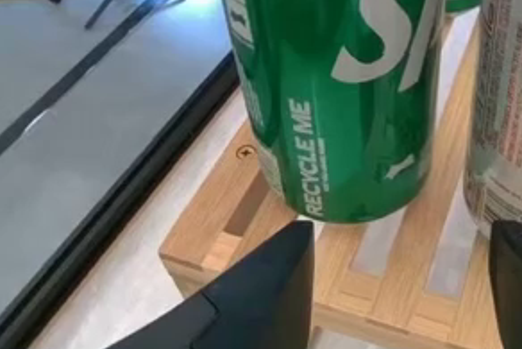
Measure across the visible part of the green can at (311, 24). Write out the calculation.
Real span ≈ 5.8 cm
Edge pixels: (227, 24), (440, 24)
Span in the image = 440 - 227 = 213 px
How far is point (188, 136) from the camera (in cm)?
49.2
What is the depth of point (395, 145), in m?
0.182
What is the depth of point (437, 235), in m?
0.209
